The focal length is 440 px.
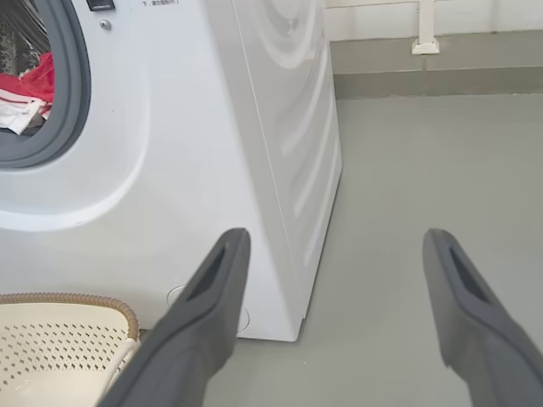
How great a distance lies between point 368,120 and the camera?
98.2cm

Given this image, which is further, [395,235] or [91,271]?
[395,235]

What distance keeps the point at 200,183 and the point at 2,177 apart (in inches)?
10.00

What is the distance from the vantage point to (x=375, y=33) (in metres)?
1.073

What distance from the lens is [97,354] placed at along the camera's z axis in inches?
23.18

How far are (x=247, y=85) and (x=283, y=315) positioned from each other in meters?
0.278

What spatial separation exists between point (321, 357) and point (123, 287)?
0.259 metres

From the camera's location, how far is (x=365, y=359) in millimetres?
539

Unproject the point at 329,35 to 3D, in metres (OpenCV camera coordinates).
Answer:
(0.151, -0.446, 1.112)

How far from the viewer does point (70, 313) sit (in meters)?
0.562

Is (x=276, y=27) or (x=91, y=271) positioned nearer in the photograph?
(x=276, y=27)

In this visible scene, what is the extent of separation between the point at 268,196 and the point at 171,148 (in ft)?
0.350

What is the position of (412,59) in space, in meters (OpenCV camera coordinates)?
(0.340, -0.347, 1.000)

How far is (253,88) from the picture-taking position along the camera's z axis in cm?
39.2

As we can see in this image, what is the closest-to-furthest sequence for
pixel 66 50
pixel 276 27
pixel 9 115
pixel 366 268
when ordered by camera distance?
pixel 66 50, pixel 276 27, pixel 9 115, pixel 366 268

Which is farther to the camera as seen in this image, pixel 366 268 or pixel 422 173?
pixel 422 173

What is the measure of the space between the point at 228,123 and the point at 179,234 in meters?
0.157

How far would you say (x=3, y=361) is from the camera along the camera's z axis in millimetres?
615

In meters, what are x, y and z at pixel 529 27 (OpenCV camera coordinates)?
(0.657, -0.450, 1.010)

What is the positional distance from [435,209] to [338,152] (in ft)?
0.652

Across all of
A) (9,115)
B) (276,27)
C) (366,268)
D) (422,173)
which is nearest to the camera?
(276,27)

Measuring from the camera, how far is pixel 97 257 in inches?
21.06

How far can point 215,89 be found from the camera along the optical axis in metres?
0.343
